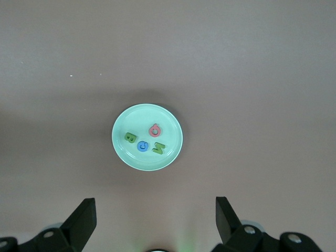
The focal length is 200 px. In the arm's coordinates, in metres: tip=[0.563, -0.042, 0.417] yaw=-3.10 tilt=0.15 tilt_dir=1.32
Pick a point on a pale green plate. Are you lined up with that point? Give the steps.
Pale green plate: pixel (121, 147)
Spot straight below the gripper: (169, 111)
Error right in the image: about -0.143 m
Error up in the image: about -0.107 m
Image right, in the arm's axes = (cos(yaw), sin(yaw)) = (cos(-3.10), sin(-3.10)) = (-0.999, -0.042)
Image up, in the arm's axes = (-sin(yaw), cos(yaw)) = (0.042, -0.999)
Move = error right * image right + error up * image up = -0.143 * (-0.999, -0.042) + (-0.107) * (0.042, -0.999) = (0.138, 0.113) m
Target = tip + move = (0.563, -0.042) + (0.138, 0.113) = (0.701, 0.071) m
Length of the move = sqrt(0.138^2 + 0.113^2) = 0.178 m
Lined up (within 0.02 m)? 0.178 >= 0.02, so no
